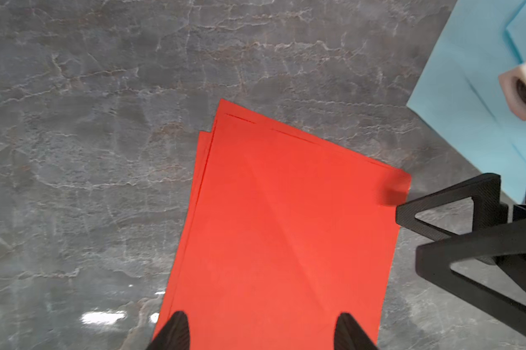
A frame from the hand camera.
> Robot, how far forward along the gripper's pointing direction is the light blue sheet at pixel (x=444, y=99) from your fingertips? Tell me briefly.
It's 213 millimetres.
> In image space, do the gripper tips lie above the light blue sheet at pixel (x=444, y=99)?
No.
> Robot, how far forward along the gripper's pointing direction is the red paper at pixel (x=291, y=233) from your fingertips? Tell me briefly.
It's 125 millimetres.
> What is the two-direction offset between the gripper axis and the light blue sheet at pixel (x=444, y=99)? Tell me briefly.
You'd move 183 millimetres to the right and 22 millimetres up.
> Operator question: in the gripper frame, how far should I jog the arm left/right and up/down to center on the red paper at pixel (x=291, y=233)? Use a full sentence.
The gripper should go 28 millimetres to the right and 62 millimetres down.
